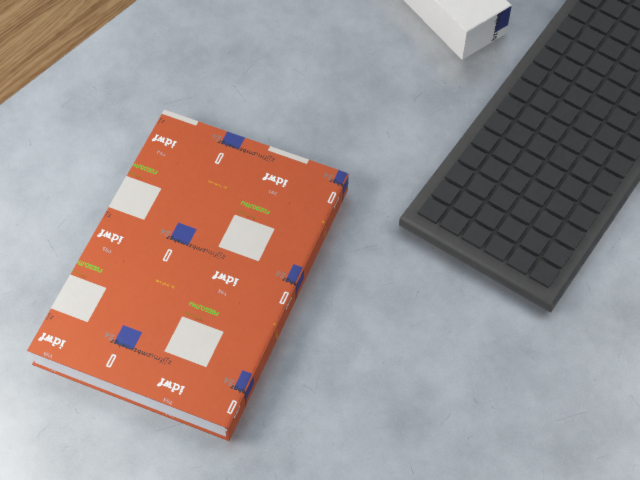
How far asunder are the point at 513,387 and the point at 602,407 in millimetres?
63

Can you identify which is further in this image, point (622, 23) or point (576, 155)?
point (622, 23)

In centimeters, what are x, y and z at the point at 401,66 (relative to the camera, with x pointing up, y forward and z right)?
(13.9, 114.9, 6.5)

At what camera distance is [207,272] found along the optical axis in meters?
1.024

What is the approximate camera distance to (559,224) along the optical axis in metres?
1.055

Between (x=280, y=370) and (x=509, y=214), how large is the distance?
0.681 feet

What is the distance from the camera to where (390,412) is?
0.995 meters

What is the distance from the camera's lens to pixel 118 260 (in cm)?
102.8

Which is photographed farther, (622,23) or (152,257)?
(622,23)

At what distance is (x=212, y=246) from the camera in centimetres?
103.5

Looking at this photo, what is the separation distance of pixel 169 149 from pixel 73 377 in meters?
0.189

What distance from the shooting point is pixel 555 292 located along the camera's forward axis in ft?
3.378

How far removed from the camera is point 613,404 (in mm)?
1001

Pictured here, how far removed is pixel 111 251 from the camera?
1.032 meters

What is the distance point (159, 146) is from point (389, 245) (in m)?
0.188

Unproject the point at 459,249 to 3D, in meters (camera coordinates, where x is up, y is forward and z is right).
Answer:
(-0.007, 1.048, 0.102)

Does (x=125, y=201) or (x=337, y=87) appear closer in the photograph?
(x=125, y=201)
